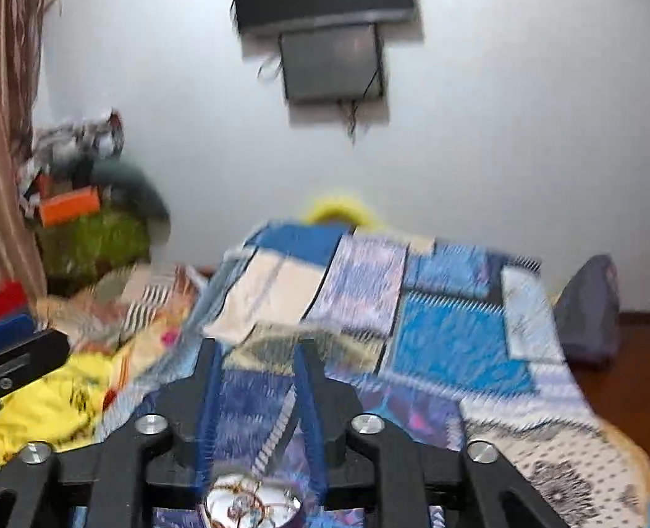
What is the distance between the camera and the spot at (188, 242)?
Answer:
1.89 m
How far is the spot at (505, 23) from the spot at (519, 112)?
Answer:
0.36 m
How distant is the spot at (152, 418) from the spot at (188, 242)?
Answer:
1.94 m
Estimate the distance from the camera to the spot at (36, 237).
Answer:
1.53 m
